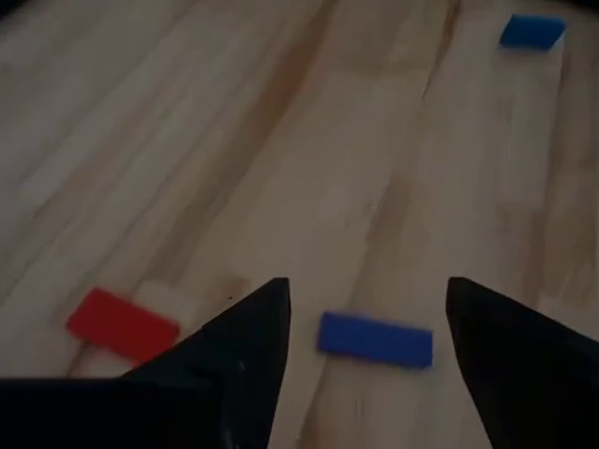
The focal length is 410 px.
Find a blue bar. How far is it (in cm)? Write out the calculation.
Pixel: (374, 339)
Opposite edges: (319, 331), (432, 349)
Size in the image = sqrt((432 - 319)^2 + (349 - 331)^2) = 114 px
Real size ≈ 7.6 cm
Distance from the camera = focal length * real size / size in the image = 410 * 7.6 / 114 = 27.3 cm
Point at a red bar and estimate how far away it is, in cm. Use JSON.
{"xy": [122, 324], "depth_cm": 24.2}
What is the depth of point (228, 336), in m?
0.071
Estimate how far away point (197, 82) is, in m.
0.363
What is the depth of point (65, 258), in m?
0.271
